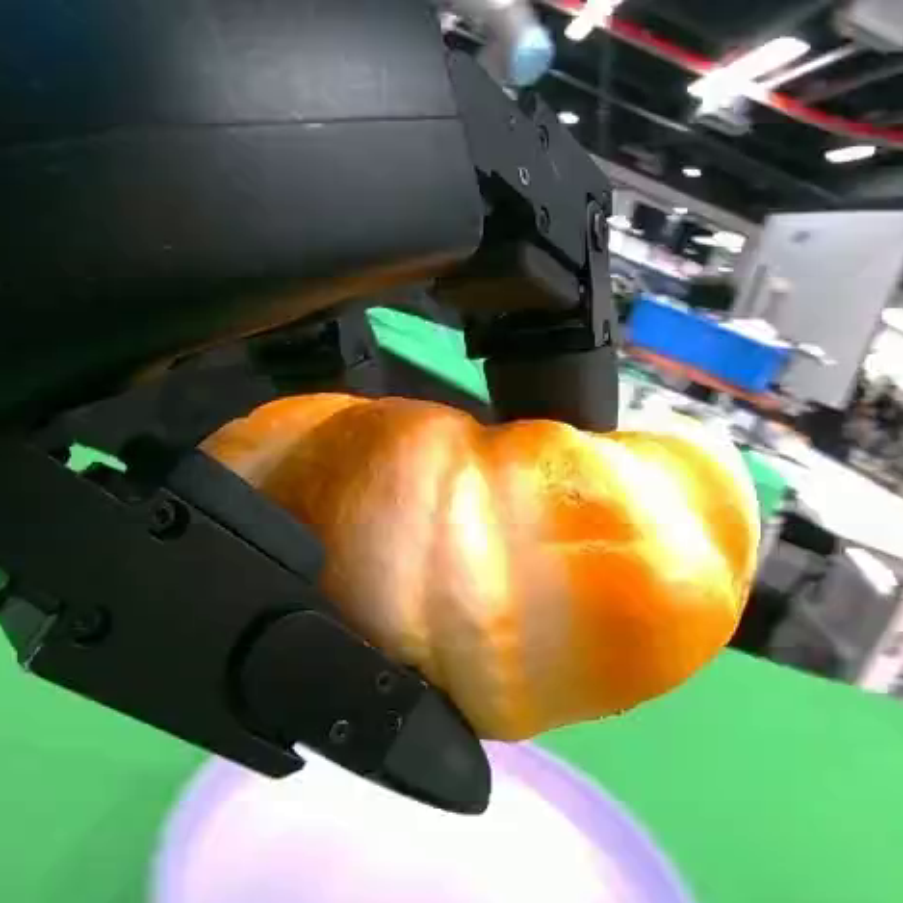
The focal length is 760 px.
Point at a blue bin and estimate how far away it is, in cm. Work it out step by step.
Location: (669, 332)
Edges: (630, 316), (778, 374)
Apparent size = sqrt((778 - 630)^2 + (374 - 316)^2) = 159 px
True size ≈ 23.3 cm
Depth = focal length * true size / apparent size = 760 * 23.3 / 159 = 111.4 cm
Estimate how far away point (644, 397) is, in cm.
106.7
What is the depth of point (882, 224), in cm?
133.1
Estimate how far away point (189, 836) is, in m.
0.25
